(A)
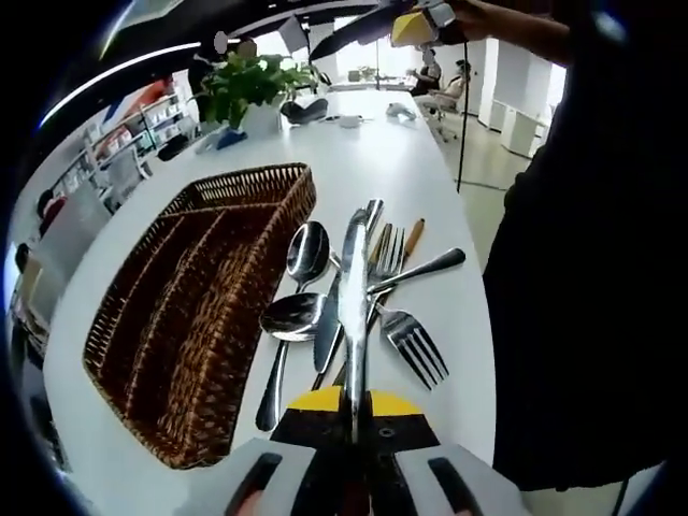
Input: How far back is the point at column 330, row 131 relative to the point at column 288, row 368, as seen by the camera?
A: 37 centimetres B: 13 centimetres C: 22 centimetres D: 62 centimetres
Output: A
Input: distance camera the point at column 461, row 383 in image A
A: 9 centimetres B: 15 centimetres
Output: B
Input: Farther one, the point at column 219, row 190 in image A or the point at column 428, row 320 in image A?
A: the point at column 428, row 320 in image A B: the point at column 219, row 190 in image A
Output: B
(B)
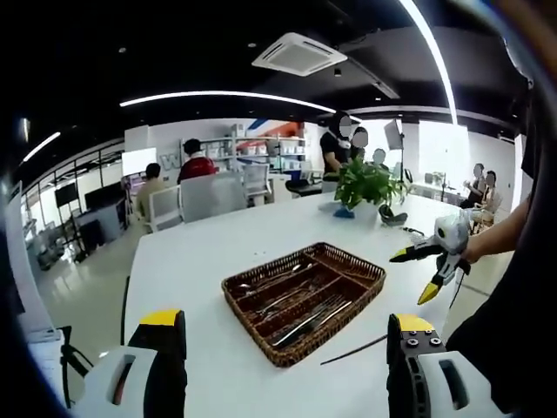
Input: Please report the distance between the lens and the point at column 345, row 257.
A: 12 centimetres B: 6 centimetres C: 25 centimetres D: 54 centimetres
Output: D
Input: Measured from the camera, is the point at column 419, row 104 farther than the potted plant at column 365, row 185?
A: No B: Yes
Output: B
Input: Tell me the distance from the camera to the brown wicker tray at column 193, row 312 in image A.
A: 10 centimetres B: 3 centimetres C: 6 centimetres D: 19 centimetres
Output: D
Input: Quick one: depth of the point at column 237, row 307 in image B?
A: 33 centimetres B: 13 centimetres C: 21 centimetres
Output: A
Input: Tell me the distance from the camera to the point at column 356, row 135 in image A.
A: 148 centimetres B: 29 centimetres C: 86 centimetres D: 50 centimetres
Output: D
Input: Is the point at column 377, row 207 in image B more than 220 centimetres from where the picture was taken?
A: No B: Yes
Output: A
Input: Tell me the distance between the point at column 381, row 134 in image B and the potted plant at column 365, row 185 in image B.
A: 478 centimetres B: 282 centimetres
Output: A
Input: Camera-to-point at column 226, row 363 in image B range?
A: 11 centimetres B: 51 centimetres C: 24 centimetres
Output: C
